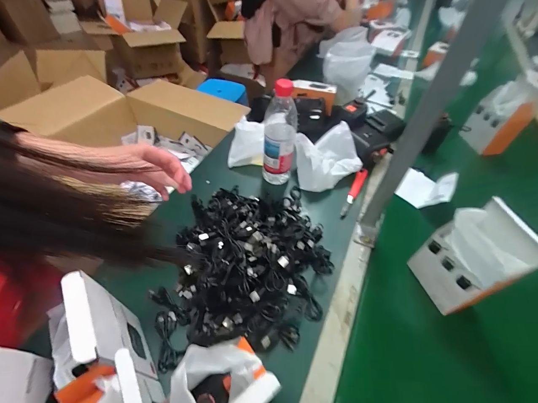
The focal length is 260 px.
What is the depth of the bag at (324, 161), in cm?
60.7
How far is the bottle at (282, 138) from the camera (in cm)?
55.0
